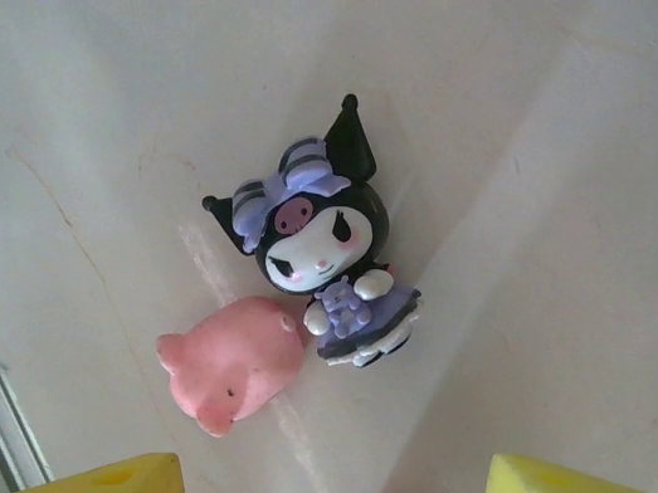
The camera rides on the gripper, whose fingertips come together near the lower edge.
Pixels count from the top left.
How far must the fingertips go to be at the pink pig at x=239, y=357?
5.2 cm
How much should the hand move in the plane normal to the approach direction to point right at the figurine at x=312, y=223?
0.6 cm left, then 3.4 cm up
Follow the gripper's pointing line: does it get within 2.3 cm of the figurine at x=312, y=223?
no
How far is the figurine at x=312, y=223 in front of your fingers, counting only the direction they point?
5.0 cm
